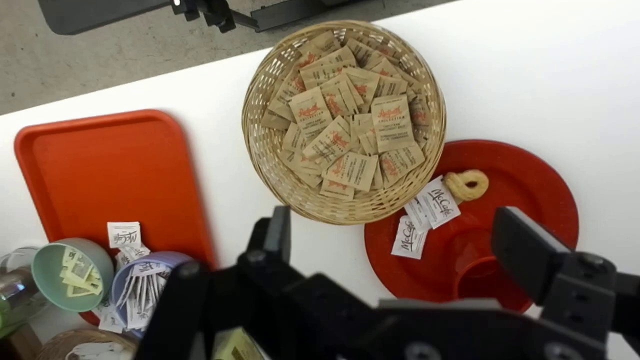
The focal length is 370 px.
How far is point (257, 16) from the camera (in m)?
1.232
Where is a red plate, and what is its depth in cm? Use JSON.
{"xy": [527, 186], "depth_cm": 46.8}
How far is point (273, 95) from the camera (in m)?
0.436
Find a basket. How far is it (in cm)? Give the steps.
Location: (372, 205)
Opposite edges: (298, 31), (390, 214)
Size in the image = sqrt((390 - 298)^2 + (214 - 31)^2) = 205 px
Real size ≈ 22.9 cm
Depth = focal length * real size / size in the image = 370 * 22.9 / 205 = 41.3 cm
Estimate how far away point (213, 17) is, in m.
0.474
